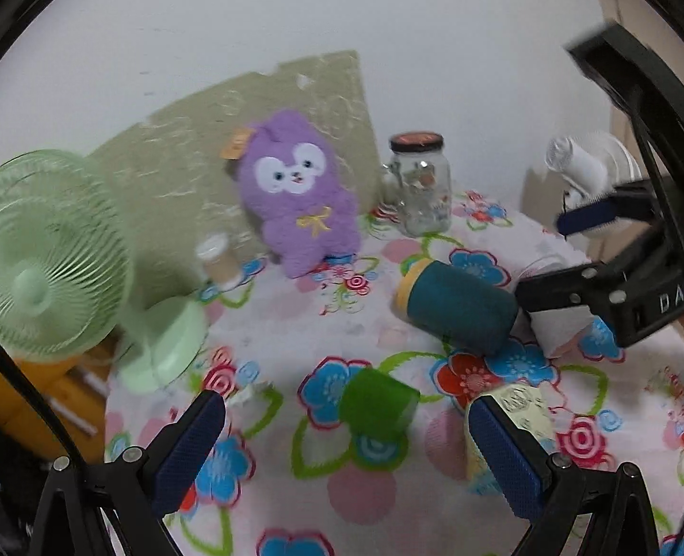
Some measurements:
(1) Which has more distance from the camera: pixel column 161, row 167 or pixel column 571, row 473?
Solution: Pixel column 161, row 167.
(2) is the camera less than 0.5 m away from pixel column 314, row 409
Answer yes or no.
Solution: Yes.
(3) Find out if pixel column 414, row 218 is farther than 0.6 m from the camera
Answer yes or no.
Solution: No.
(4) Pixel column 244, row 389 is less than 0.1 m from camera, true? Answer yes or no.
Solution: No.
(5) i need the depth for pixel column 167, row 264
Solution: 0.405 m.
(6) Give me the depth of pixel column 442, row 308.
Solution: 0.251 m.
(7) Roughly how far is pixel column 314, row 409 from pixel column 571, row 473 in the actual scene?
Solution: 0.225 m.
